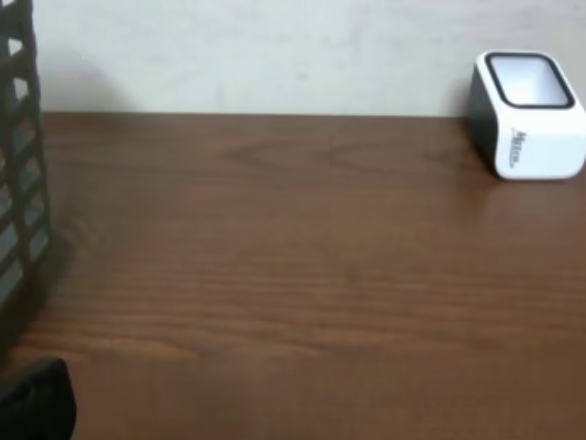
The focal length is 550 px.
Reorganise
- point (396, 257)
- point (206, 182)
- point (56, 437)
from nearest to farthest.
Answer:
point (56, 437) → point (396, 257) → point (206, 182)

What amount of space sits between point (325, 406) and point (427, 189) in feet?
0.80

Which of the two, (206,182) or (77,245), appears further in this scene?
(206,182)

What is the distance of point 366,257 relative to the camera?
1.312 ft

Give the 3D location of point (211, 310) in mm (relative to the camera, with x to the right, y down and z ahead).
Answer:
(-50, 56, 354)

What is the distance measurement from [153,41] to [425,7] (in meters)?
0.28

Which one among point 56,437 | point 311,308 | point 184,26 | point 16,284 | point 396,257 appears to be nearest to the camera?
point 56,437

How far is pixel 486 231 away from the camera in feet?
1.40

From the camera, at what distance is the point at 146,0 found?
1.791ft

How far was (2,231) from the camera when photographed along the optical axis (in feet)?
0.96

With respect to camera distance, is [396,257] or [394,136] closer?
[396,257]

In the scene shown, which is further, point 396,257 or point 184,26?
point 184,26

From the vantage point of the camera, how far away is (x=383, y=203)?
0.46 m

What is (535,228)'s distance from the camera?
1.419ft

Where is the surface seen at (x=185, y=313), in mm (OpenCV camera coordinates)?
(-66, 58, 352)

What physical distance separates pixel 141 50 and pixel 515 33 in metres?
0.40

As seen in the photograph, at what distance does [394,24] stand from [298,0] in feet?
0.34

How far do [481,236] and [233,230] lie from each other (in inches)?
7.54

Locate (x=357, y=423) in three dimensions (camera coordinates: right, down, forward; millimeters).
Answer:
(34, 104, 286)

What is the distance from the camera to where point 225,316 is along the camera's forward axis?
1.149ft

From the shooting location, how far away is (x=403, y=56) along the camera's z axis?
0.58 metres

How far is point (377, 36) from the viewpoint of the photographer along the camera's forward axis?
0.57m

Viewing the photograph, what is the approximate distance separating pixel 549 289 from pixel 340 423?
0.18 meters
